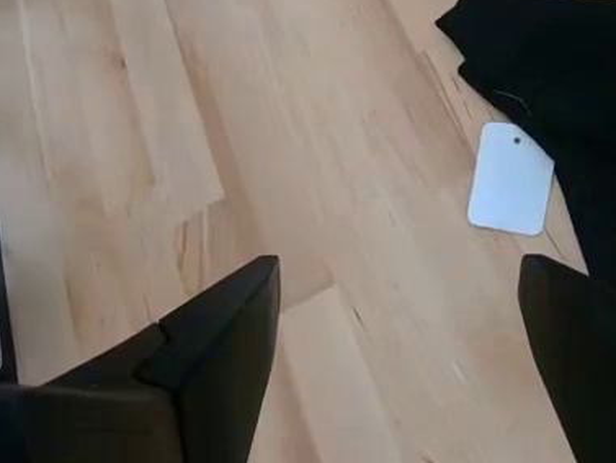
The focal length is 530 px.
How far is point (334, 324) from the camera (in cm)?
27.7
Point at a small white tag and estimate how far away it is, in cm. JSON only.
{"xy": [517, 166], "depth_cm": 25.5}
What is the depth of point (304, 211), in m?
0.298
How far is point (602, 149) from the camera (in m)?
0.239
